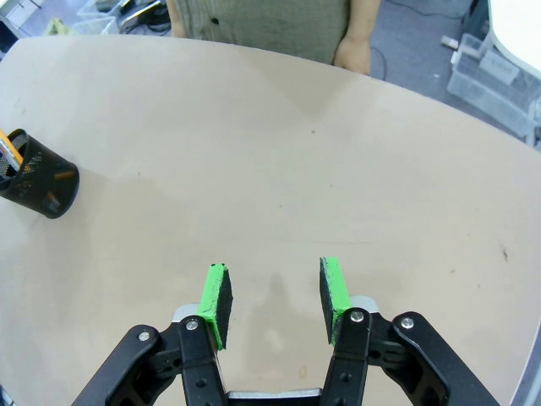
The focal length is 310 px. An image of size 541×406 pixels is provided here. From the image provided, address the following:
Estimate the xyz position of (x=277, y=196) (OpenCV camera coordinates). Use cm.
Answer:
(0.6, -1.2, 29.3)

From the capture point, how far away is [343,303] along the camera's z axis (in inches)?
4.55

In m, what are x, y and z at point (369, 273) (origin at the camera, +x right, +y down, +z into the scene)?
(0.088, 0.057, 0.260)

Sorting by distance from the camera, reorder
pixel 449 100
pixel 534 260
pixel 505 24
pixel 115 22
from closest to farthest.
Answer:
1. pixel 534 260
2. pixel 505 24
3. pixel 449 100
4. pixel 115 22

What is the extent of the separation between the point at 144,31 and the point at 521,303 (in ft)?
7.07

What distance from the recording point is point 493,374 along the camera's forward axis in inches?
8.27

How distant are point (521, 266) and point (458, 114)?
0.593ft

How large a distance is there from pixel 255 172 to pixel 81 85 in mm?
343

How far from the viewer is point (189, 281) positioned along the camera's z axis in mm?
280

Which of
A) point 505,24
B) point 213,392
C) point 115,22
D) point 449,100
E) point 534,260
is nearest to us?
point 213,392

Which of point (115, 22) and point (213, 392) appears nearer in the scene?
point (213, 392)

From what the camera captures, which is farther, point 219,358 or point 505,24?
point 505,24

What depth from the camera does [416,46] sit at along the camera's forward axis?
1299 millimetres

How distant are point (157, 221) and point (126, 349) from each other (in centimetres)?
22.7

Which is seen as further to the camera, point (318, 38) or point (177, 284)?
point (318, 38)

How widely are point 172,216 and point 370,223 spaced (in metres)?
0.19

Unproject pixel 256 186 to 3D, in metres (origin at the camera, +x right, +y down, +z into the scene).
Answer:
(-0.014, -0.022, 0.299)

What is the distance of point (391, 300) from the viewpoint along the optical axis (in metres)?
0.25

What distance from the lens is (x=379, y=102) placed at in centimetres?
30.7

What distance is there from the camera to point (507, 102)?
1.09 meters

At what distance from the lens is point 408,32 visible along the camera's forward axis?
133.2cm

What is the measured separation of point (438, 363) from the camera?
3.13 inches

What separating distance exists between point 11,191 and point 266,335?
1.004ft
